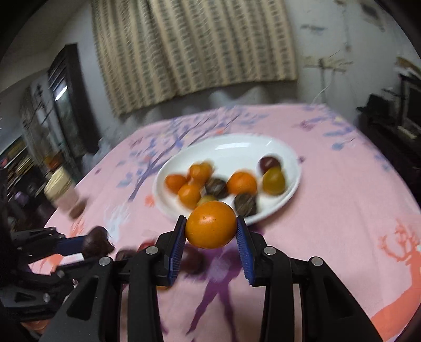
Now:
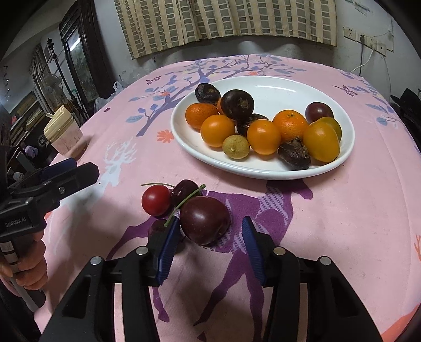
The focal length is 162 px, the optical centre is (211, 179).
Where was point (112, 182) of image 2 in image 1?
[114, 238]
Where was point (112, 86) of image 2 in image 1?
[98, 141]
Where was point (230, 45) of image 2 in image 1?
[202, 98]
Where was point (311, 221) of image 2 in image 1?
hidden
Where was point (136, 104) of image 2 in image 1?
[124, 168]
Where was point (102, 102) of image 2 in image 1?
[90, 158]
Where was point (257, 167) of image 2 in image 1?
hidden
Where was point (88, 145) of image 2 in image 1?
[85, 205]
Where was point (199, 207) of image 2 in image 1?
hidden
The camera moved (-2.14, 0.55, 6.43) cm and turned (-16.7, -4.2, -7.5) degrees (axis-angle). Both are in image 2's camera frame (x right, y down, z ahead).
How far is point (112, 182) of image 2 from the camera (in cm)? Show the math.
Match in image 1: (114, 238)
Lens distortion: too large to triangulate
Estimated depth ~ 20.0 cm
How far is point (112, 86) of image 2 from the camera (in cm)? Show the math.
Match in image 1: (98, 141)
Lens distortion: too large to triangulate
Estimated depth ~ 114.3 cm
